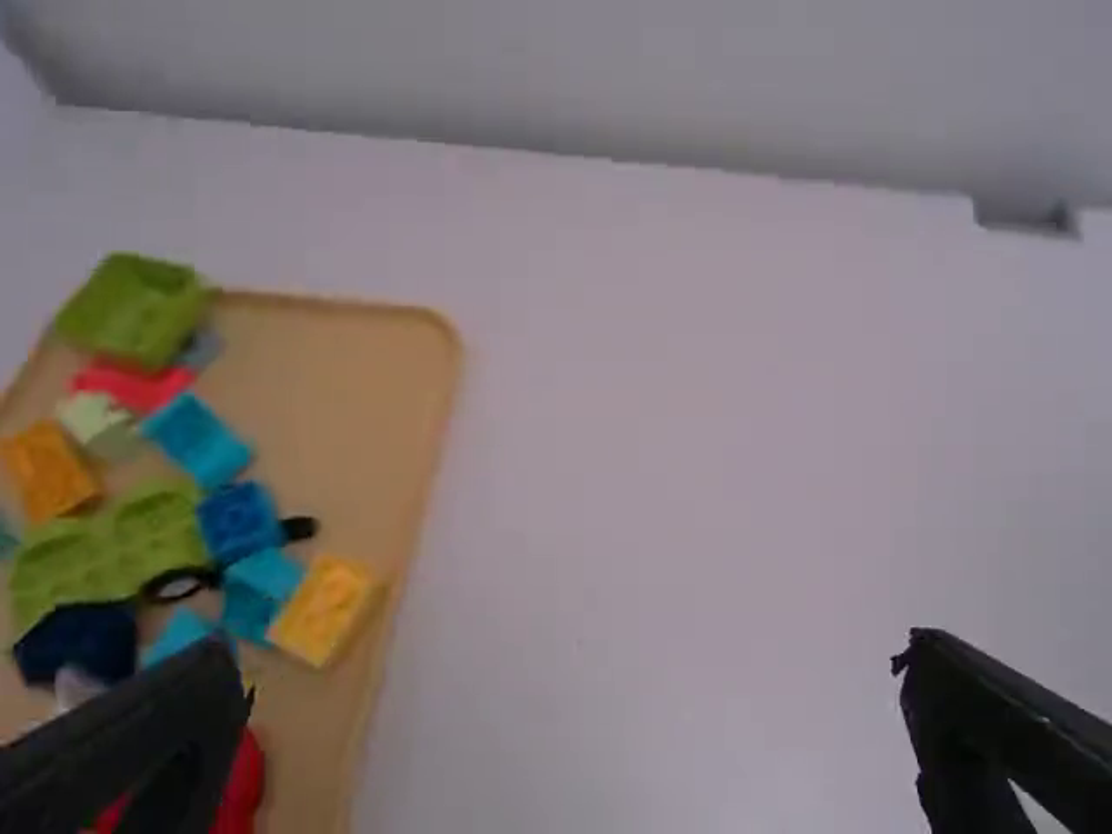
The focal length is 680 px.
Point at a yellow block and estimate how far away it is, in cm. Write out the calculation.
Pixel: (324, 614)
Opposite edges: (298, 659), (358, 562)
Size in pixels = √((358 − 298)² + (659 − 562)²) = 114 px
Real size ≈ 5.1 cm
Distance from the camera = focal length × real size / size in pixels = 680 × 5.1 / 114 = 30.4 cm
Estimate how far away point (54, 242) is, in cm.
47.9
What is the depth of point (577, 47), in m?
0.458
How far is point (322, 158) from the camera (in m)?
0.513
